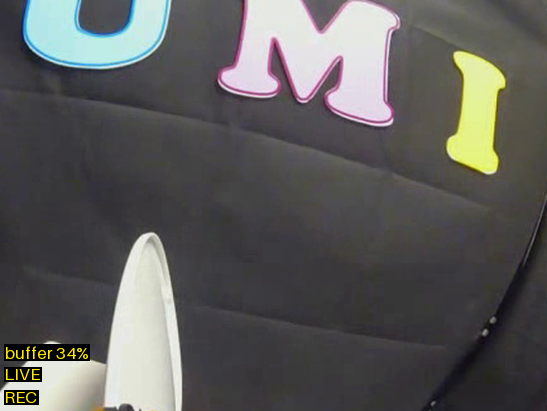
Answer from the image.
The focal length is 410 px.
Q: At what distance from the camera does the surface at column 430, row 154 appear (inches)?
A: 35.9
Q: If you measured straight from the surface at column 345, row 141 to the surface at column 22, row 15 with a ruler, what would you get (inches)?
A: 29.9
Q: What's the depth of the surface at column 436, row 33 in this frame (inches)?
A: 34.5
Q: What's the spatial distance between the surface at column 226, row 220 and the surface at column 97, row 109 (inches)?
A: 14.6
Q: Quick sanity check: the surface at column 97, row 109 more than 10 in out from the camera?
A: Yes
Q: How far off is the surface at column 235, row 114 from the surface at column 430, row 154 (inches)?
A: 18.5
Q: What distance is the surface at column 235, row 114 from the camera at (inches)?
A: 31.7
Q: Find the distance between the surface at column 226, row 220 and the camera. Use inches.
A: 33.0
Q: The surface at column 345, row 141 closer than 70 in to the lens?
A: Yes
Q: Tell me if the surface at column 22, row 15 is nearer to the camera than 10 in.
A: No
